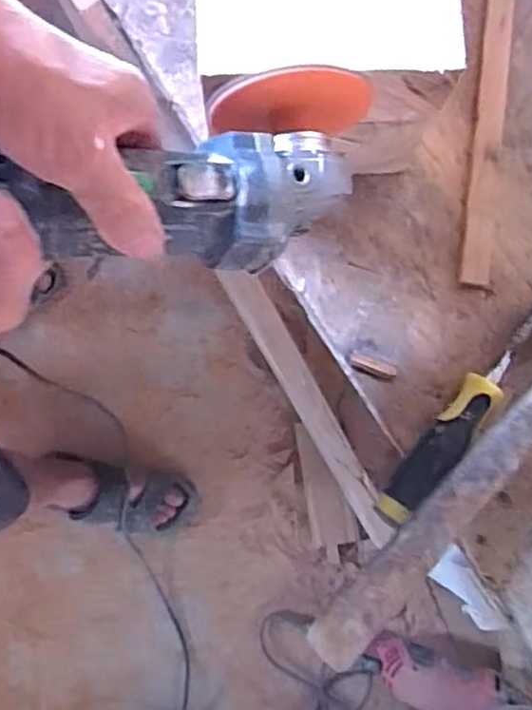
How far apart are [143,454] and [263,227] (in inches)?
34.61

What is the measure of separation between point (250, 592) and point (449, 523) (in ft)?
2.453

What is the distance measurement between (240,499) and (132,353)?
1.039 ft

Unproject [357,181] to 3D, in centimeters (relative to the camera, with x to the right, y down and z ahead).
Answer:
(7.2, -13.6, 52.8)

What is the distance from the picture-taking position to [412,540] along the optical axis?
453 mm

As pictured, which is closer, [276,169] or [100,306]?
[276,169]

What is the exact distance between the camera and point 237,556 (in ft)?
3.750

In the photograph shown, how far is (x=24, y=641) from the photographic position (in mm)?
1131

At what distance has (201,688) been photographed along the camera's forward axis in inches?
43.00

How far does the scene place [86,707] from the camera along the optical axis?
3.614 feet

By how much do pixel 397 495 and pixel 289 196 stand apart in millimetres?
232

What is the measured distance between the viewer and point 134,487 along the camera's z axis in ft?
3.689

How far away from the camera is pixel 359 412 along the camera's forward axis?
110.8cm

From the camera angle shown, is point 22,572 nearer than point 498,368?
No

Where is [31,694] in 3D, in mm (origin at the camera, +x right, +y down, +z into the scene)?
(-384, 556, 1118)

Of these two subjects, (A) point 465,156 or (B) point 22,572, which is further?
(B) point 22,572

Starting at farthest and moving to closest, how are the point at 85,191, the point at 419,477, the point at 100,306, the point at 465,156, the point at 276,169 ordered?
the point at 100,306 → the point at 465,156 → the point at 419,477 → the point at 276,169 → the point at 85,191

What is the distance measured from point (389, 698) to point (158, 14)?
1.051m

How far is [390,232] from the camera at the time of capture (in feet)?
1.710

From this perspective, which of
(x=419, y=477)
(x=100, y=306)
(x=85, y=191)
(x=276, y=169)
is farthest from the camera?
(x=100, y=306)

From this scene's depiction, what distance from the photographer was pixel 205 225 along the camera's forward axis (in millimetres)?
349

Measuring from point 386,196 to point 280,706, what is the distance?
0.892 metres

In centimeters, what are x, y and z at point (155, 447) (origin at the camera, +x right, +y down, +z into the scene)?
(-19.3, 16.0, 117.8)
